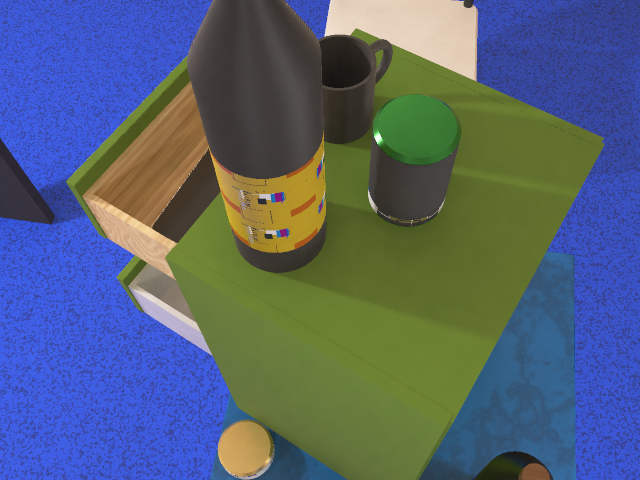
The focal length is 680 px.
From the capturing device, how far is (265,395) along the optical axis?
890mm

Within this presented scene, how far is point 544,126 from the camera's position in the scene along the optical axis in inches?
27.68

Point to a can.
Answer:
(246, 449)

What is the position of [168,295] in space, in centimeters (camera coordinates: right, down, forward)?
(-23.1, 8.5, 104.4)

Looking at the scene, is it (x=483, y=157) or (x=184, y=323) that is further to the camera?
(x=184, y=323)

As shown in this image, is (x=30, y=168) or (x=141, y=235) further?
(x=30, y=168)

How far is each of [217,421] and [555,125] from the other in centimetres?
146.3

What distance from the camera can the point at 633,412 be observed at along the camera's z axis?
6.238ft

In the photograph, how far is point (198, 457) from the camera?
1869mm

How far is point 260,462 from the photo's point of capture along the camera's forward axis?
1029 millimetres

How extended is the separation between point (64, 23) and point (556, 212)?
2500mm

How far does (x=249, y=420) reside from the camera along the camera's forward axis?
1062 millimetres

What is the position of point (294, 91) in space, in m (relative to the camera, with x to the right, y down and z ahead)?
(-0.016, -0.093, 0.428)

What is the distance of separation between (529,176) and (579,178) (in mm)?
48

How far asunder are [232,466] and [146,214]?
0.435 meters

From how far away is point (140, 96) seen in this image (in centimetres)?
248.7

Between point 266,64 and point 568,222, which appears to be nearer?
point 266,64

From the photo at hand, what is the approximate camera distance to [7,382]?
1.983 metres
